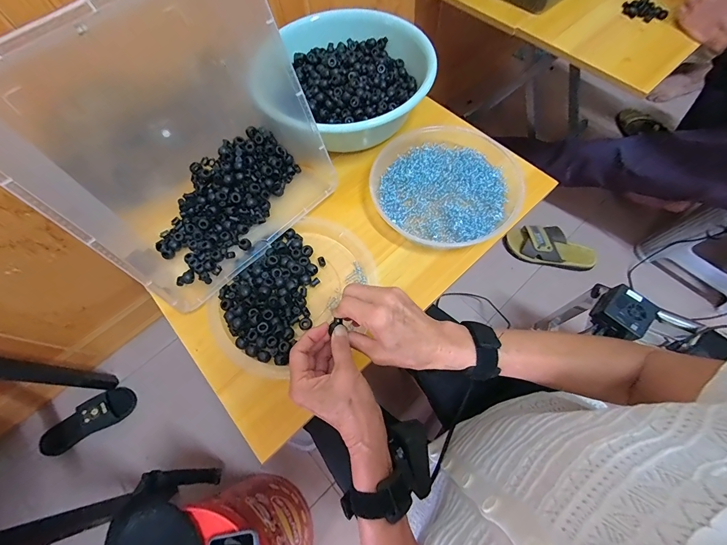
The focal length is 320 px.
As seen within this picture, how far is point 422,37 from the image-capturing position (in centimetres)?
54.3

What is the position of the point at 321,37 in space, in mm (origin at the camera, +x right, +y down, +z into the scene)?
(-79, -444, 607)

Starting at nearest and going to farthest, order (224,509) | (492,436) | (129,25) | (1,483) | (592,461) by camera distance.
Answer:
(592,461), (492,436), (129,25), (224,509), (1,483)

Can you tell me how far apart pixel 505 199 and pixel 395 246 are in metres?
0.19

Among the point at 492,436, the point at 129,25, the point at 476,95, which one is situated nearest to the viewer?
the point at 492,436

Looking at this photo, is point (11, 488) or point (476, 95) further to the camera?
point (476, 95)

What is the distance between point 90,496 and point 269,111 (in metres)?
1.01

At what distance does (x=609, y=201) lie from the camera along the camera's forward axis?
0.97m

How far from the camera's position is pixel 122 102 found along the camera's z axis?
0.41m

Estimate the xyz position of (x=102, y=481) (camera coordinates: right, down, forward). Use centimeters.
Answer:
(-66.5, 53.2, 81.7)

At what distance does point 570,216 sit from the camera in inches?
41.47

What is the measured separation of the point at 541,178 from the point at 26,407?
1.36m

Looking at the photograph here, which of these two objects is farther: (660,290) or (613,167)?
(660,290)

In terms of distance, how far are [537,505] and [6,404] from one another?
3.995 feet

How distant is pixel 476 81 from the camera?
1.27 meters

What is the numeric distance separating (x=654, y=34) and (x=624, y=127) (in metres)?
0.58

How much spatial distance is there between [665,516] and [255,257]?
1.534 feet

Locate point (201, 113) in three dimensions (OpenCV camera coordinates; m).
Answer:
(-0.241, -0.236, 0.479)

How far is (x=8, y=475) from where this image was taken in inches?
33.72

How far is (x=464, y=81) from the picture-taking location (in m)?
1.30

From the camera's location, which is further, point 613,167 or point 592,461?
point 613,167

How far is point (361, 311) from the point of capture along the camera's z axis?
309 millimetres

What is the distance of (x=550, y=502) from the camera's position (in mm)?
205
